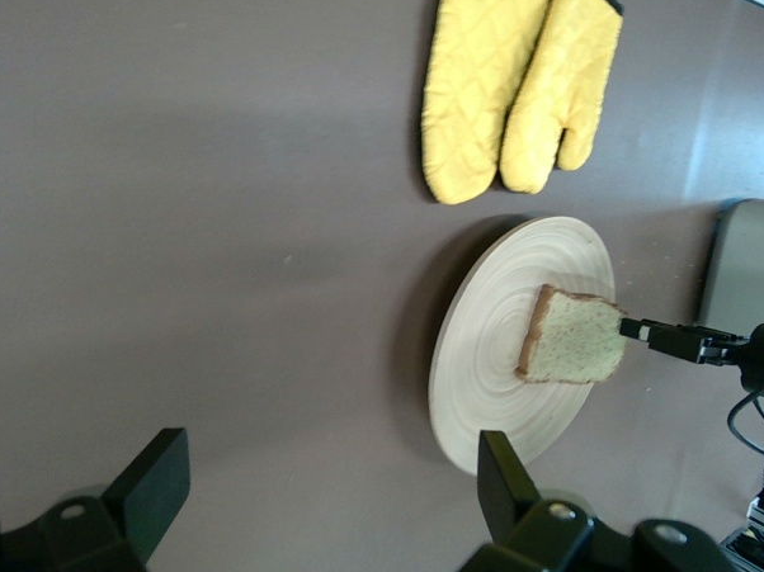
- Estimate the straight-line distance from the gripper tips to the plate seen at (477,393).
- The separation between the fingertips and the plate seen at (477,393) measures 0.407 metres.
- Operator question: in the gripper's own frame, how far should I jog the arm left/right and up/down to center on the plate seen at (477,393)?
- To center the plate seen at (477,393) on the tool axis, the gripper moves 0.135 metres to the right and 0.104 metres down.
